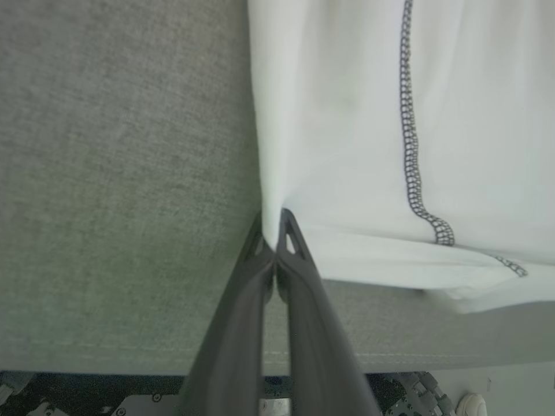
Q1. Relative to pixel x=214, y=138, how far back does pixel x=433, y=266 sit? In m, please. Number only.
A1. 0.051

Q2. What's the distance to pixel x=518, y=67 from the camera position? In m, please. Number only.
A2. 0.161

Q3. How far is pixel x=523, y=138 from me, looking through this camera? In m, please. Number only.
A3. 0.172

